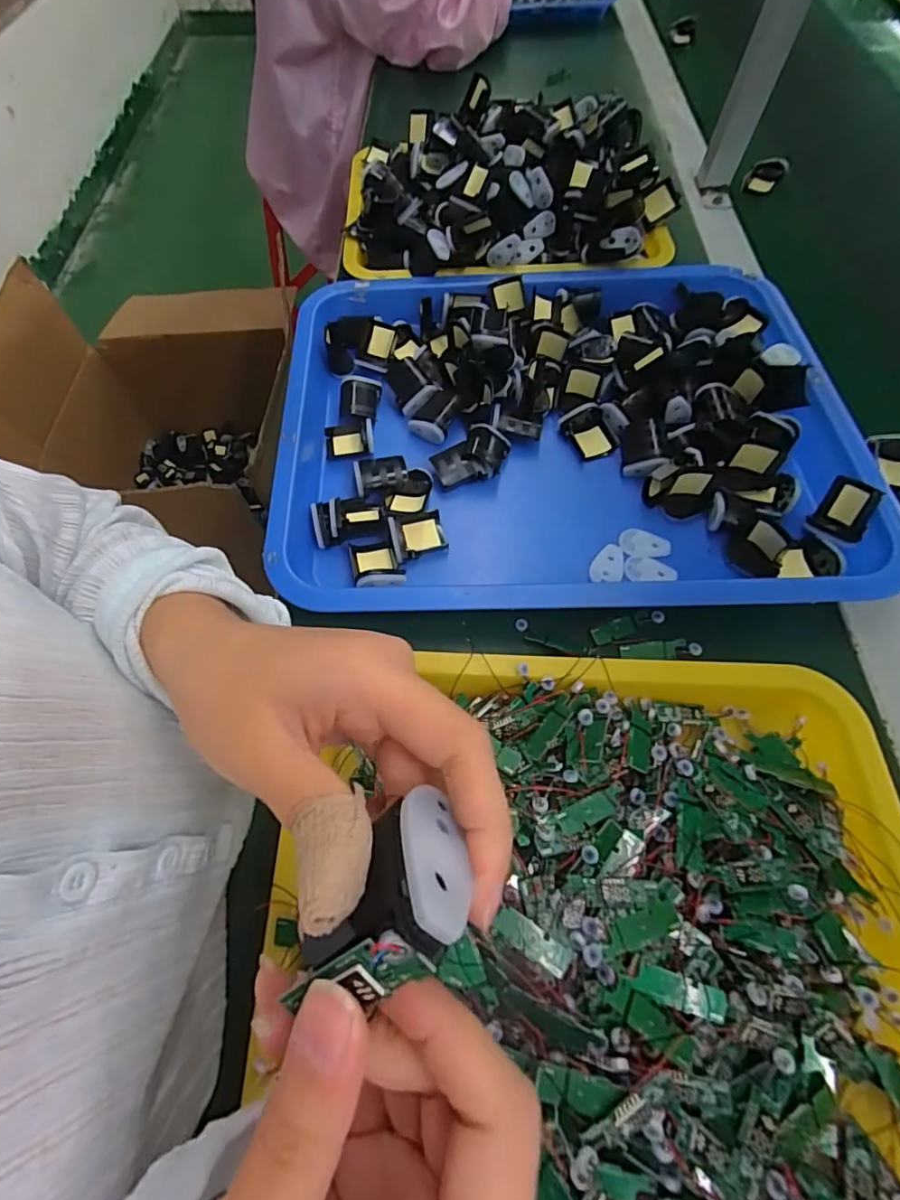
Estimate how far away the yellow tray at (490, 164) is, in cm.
56.1
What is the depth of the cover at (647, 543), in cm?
40.5
